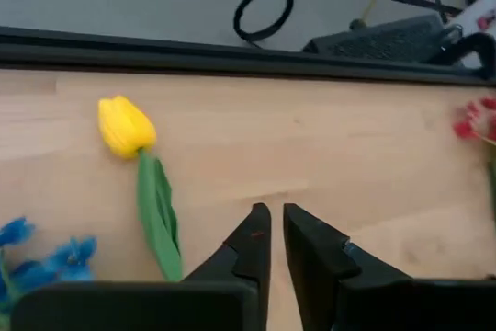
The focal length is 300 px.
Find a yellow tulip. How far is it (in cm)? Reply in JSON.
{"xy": [126, 126], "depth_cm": 20.6}
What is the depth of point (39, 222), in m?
0.192
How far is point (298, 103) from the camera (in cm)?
30.0
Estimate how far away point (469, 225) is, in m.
0.359
